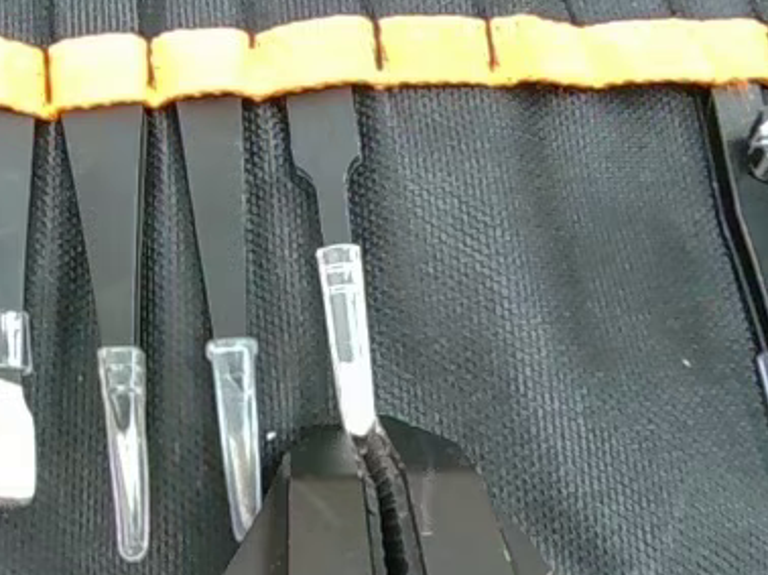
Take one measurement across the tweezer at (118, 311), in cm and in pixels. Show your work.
True size ~ 5.9 cm
Edge pixels: (102, 109), (139, 559)
Apparent size = sqrt((139 - 102)**2 + (559 - 109)**2) = 452 px
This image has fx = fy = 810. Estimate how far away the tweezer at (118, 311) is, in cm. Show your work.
Depth = focal length * true size / apparent size = 810 * 5.9 / 452 = 10.6 cm
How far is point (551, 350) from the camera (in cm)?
10.8
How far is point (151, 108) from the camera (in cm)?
10.9
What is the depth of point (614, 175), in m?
0.12
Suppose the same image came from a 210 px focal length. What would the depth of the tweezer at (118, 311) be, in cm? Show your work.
Depth = focal length * true size / apparent size = 210 * 5.9 / 452 = 2.7 cm
